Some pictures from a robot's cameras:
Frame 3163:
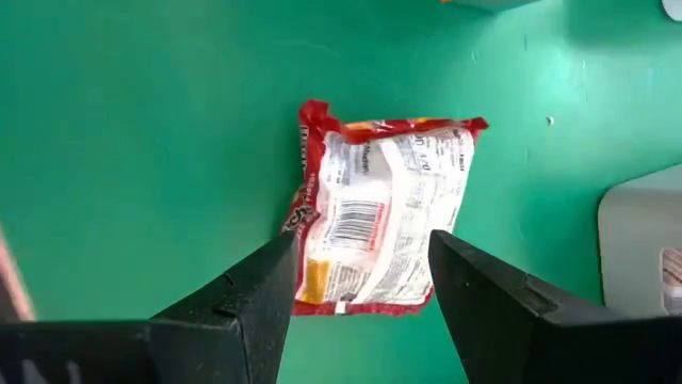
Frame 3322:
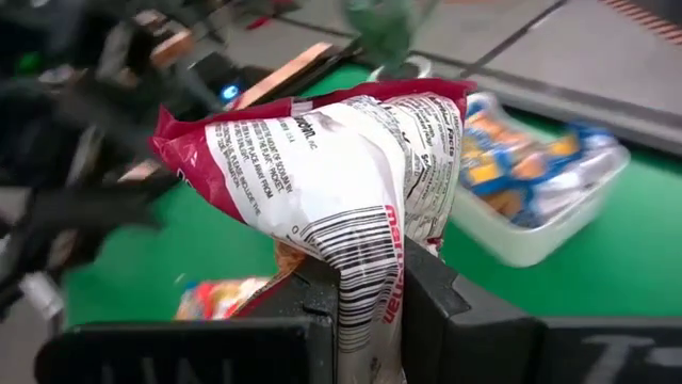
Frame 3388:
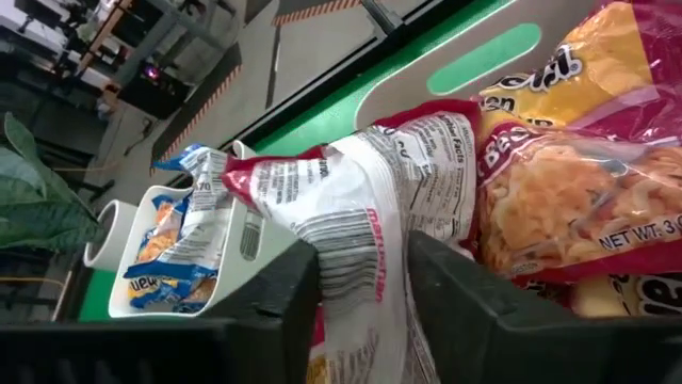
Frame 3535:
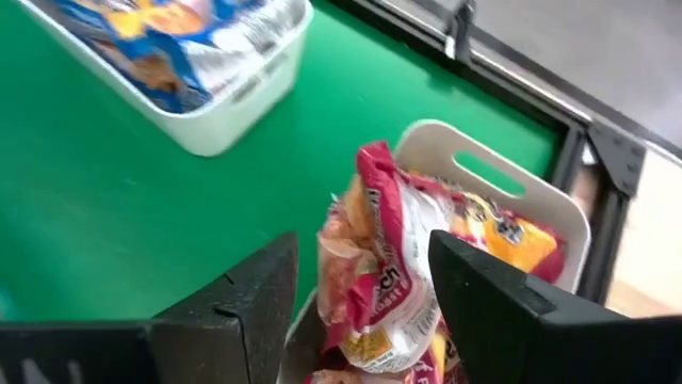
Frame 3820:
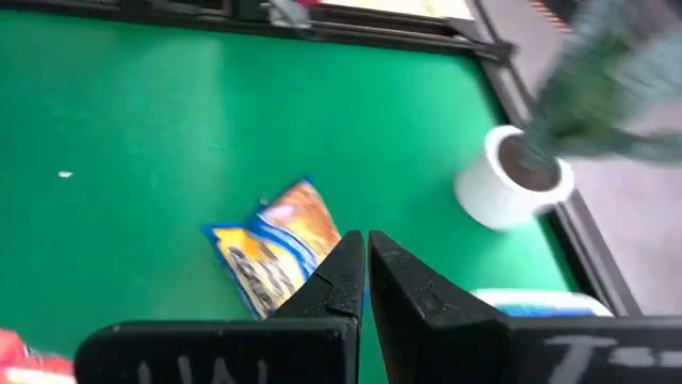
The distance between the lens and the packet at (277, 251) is 33.2 cm.
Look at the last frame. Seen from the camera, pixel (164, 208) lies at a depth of 33.6 cm.
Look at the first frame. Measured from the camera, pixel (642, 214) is 26.7 cm away.
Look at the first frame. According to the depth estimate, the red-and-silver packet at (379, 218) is 19.1 cm from the camera.
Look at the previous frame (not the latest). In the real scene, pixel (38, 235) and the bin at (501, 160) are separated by 33.8 cm, point to point.
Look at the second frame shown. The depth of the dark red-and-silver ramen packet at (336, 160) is 8.5 cm.
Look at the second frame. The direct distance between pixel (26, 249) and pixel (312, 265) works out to 24.0 cm.
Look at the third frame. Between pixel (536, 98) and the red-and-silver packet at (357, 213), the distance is 8.9 cm.
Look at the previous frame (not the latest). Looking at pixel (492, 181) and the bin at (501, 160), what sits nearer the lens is the bin at (501, 160).
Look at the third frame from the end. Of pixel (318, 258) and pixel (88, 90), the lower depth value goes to pixel (318, 258).
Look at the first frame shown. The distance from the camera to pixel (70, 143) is 19.1 cm.
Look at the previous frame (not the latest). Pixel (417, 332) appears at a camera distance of 16.1 cm.
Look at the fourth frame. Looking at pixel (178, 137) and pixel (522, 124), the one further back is pixel (522, 124).
